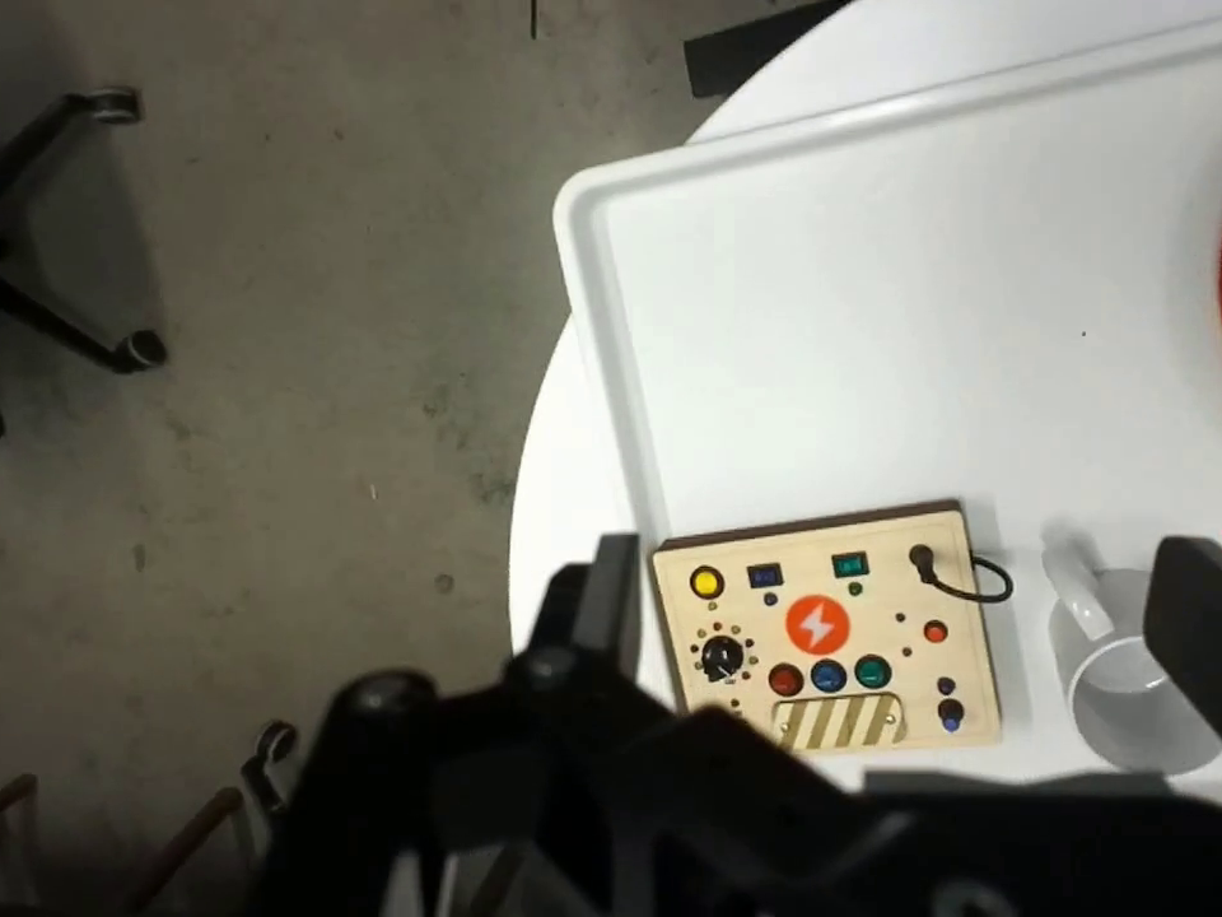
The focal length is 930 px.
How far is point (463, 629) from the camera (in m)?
1.700
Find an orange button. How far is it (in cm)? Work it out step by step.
Position in the image: (819, 619)
Edge pixels: (786, 624), (849, 624)
Apparent span = 849 - 786 = 63 px
True span ~ 4.0 cm
Distance from the camera = focal length * true span / apparent span = 930 * 4.0 / 63 = 59.0 cm
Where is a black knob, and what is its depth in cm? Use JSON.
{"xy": [722, 651], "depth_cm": 61.1}
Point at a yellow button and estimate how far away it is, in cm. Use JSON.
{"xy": [705, 577], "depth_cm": 60.2}
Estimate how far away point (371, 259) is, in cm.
157.7
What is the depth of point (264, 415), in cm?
171.0
